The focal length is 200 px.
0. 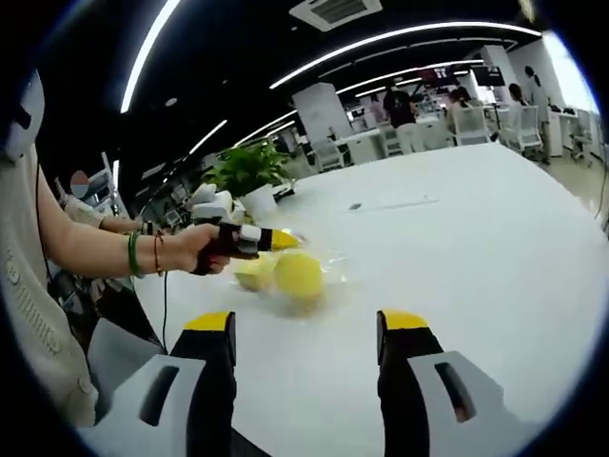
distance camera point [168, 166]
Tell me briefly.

Estimated at 498.8 centimetres.

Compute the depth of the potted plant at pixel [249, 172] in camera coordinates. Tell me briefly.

Somewhere near 78.7 centimetres.

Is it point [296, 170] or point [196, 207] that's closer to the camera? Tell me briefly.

It looks like point [196, 207] is nearer.

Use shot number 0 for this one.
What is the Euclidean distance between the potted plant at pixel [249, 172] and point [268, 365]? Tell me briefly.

About 71.8 centimetres apart.

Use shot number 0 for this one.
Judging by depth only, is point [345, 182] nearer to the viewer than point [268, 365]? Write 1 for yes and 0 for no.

0

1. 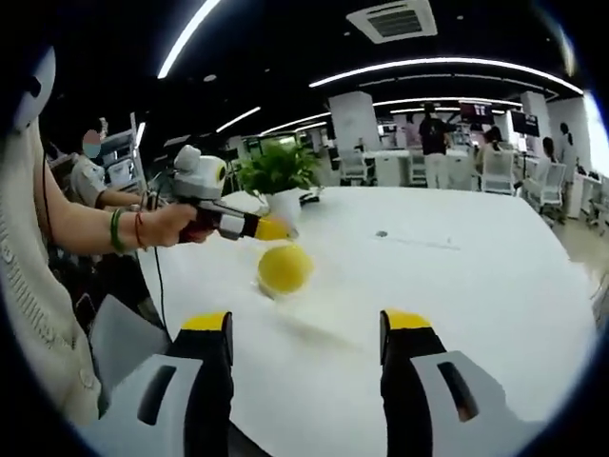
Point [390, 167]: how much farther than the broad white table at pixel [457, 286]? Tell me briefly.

Roughly 265.1 centimetres farther from the camera.

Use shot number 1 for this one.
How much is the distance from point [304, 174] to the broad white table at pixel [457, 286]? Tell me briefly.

Approximately 71.3 centimetres.

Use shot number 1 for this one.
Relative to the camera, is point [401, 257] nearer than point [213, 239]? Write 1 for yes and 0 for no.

1

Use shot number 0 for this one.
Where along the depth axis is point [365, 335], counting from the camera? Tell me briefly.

It's about 22.6 centimetres away.

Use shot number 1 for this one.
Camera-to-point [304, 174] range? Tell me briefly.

85.1 centimetres.

